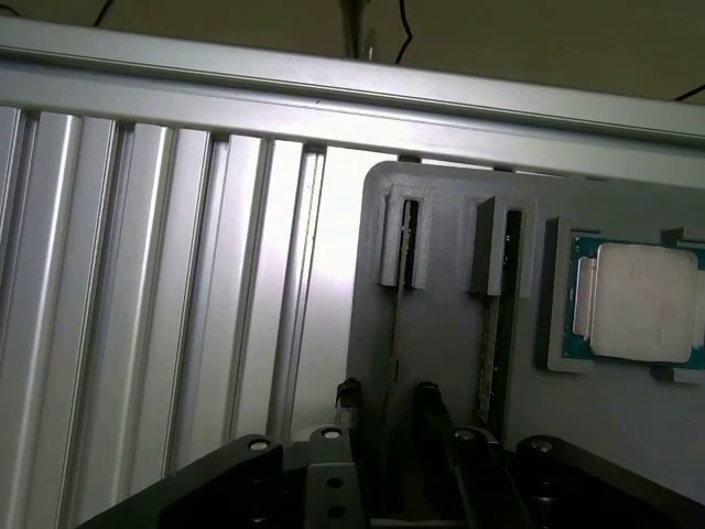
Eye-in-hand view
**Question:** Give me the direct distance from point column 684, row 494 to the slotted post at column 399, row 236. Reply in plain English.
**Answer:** 0.152 metres or so.

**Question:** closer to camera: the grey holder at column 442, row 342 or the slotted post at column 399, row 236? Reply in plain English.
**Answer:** The slotted post sits closer.

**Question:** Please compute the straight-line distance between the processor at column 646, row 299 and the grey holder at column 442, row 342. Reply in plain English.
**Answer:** About 0.075 metres, straight-line.

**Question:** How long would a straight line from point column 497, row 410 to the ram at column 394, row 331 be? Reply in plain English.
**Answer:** They're about 0.044 metres apart.

